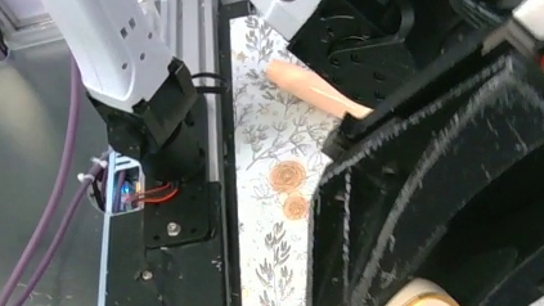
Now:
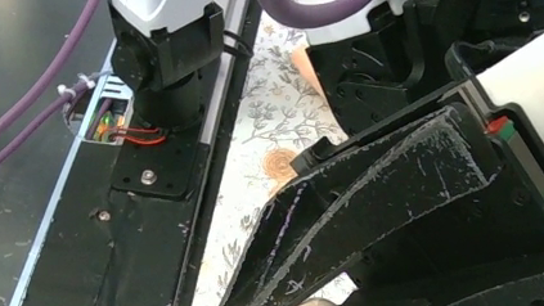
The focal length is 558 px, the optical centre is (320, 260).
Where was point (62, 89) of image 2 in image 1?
[81, 176]
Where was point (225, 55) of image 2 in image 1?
[209, 95]
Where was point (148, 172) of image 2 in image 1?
[172, 225]
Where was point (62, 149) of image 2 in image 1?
[97, 229]
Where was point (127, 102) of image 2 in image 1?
[138, 168]
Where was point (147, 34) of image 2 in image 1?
[129, 110]
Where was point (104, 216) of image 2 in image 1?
[147, 275]
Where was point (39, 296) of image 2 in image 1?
out of view
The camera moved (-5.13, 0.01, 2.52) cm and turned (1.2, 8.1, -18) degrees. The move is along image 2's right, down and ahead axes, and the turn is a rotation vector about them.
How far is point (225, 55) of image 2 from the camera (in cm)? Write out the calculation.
In image 1: (209, 95)
Lens distortion: small
With the camera's turn undone = (209, 95) rotated by (-1.2, -8.1, 18) degrees = (184, 63)
Shift in x = 184 − 225 = -41 px
Pixels from centre = 184 − 320 = -136 px
Depth = (focal length × move right − pixels from centre × move ahead) / shift = (558 × (-5.13) − (-136) × 2.52) / (-41) = (-2862.54 − (-342.72)) / (-41) = -2519.82 / (-41) = 61.5 cm
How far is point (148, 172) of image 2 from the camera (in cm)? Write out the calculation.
In image 1: (172, 225)
Lens distortion: small
With the camera's turn undone = (172, 225) rotated by (-1.2, -8.1, 18) degrees = (103, 176)
Shift in x = 103 − 148 = -45 px
Pixels from centre = 103 − 320 = -217 px
Depth = (focal length × move right − pixels from centre × move ahead) / shift = (558 × (-5.13) − (-217) × 2.52) / (-45) = (-2862.54 − (-546.84)) / (-45) = -2315.7 / (-45) = 51.5 cm
